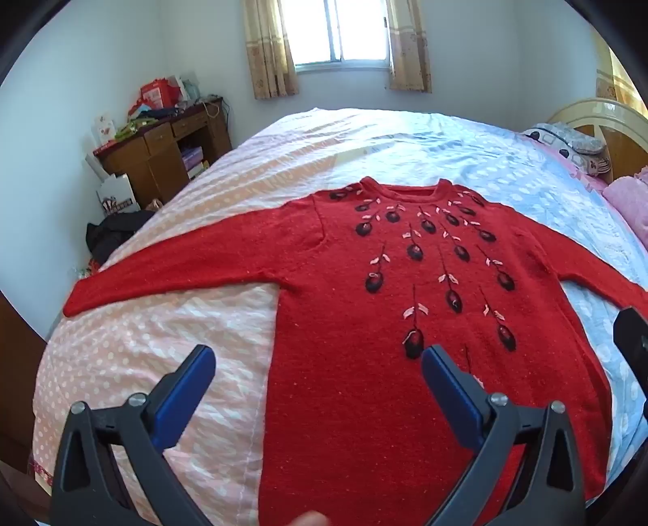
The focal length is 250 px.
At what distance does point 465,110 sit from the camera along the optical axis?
1.530 m

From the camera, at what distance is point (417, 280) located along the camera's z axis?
23.5 cm

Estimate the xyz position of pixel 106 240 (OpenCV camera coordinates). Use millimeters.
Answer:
(-1417, -249, 1222)

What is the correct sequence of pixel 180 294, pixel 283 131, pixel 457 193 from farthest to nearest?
pixel 283 131 → pixel 457 193 → pixel 180 294

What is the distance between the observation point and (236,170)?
49.4cm

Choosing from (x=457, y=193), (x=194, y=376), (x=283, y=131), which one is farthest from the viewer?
(x=283, y=131)

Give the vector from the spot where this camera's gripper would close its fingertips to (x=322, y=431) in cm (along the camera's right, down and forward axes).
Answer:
(0.5, 7.2, 1.8)

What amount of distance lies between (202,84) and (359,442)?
2848 mm

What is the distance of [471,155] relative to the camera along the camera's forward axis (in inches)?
20.60

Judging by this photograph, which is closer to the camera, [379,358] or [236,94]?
[379,358]

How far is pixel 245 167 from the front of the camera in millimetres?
500

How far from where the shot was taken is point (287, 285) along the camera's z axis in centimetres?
24.6

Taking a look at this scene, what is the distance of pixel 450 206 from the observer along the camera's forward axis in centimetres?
32.9

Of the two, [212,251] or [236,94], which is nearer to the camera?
[212,251]

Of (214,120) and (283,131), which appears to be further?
(214,120)

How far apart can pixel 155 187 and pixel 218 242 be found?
156.0 cm

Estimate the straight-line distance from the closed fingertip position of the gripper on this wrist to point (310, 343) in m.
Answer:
0.071

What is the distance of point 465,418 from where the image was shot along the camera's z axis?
61 mm

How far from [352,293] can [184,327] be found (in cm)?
17.2

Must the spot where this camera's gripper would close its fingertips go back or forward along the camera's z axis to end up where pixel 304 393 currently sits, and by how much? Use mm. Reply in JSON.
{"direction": "forward", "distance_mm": 39}

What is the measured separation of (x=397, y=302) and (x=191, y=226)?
32.0cm

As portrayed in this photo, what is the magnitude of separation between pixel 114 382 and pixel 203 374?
19.4cm

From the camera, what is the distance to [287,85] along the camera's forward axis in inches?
66.27

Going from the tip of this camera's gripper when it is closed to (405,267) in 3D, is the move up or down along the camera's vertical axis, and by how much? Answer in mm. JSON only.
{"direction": "up", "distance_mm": 45}

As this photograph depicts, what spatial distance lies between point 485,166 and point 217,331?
2.182 ft

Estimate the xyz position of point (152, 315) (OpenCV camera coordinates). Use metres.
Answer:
(-0.185, 0.043, 0.235)

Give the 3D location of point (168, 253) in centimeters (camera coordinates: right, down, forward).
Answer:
(-21.0, -3.4, 30.7)
